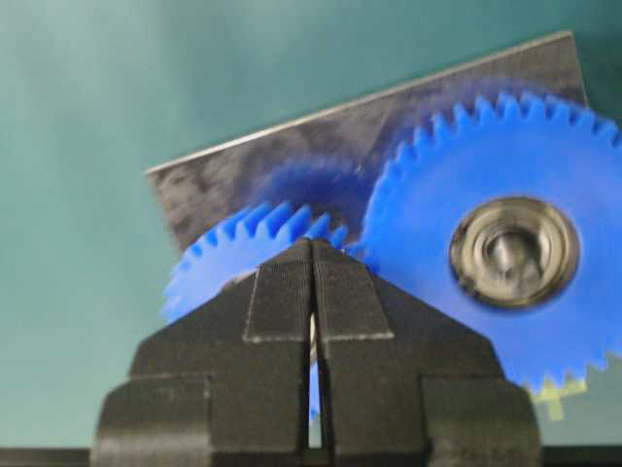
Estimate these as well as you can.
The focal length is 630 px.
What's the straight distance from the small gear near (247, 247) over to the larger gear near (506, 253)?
around 7.1 cm
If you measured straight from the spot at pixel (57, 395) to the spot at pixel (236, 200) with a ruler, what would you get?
around 13.7 cm
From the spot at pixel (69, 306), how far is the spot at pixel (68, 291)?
around 0.7 cm
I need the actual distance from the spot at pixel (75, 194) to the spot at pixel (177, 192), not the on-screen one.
around 5.2 cm
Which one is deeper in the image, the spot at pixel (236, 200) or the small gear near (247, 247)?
the spot at pixel (236, 200)
